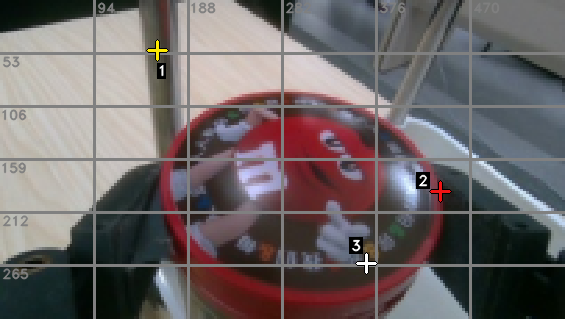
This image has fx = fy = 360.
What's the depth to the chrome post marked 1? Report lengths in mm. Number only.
116
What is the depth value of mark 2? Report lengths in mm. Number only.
88
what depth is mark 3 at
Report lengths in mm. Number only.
69
